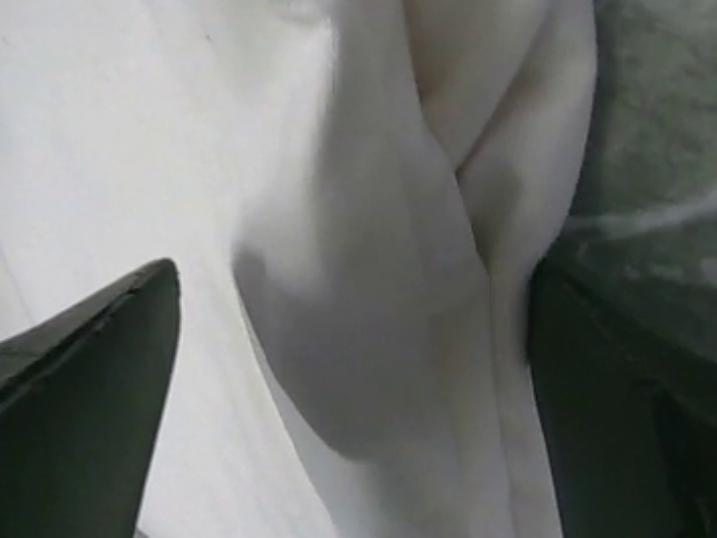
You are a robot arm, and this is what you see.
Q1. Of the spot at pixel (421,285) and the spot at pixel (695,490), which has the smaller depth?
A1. The spot at pixel (695,490)

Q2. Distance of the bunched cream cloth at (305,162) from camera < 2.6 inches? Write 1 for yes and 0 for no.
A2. 0

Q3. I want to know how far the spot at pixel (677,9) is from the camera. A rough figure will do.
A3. ~4 inches

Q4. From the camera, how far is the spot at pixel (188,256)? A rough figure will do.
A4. ~7 inches

